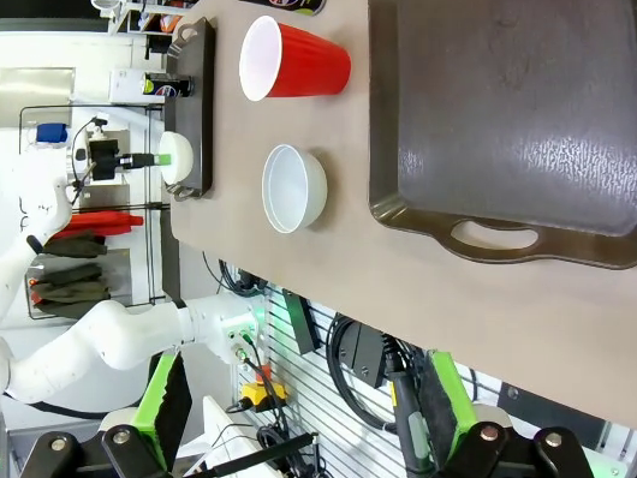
Query: Tell me if the spot at pixel [179, 321] is farther away than the spot at pixel [533, 345].
Result: Yes.
Query: Which of these is closer to the viewer: the spot at pixel [259, 332] or the spot at pixel [24, 54]?
Result: The spot at pixel [259, 332].
Query: What's the distance from my viewpoint to the spot at pixel [280, 228]? Don't use digits.
Result: Fifty-seven centimetres.
Query: depth from camera for the spot at pixel [225, 242]
Don't use digits.
Result: Eighty-four centimetres.
Query: What's the depth to the spot at pixel [358, 144]? Don't use digits.
Result: Fifty centimetres.
Query: Measure the spot at pixel [24, 54] to the spot at pixel [179, 321], straight line. Don't use digits.
Result: Three hundred fifteen centimetres.
